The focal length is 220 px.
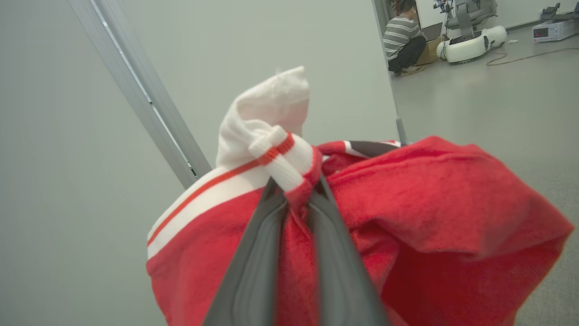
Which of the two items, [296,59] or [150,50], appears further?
[296,59]

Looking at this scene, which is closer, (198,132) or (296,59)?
(198,132)

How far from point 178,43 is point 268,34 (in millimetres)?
219

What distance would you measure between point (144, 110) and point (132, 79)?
0.05m

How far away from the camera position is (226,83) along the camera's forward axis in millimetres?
464

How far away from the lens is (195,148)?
1.423ft

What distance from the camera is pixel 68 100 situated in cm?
32.9

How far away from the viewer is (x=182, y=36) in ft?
1.32

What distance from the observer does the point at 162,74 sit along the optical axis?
384 millimetres

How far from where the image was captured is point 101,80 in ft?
1.11

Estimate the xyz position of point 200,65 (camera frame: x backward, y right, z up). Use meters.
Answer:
(-0.427, -0.171, 0.176)

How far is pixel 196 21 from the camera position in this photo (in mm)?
420

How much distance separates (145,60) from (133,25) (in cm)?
5.7

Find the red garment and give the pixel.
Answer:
(430, 218)

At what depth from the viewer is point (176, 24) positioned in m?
0.40

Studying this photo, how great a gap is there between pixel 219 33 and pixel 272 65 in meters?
0.14

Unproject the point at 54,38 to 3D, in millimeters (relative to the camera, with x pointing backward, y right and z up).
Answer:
(-292, -333, 167)
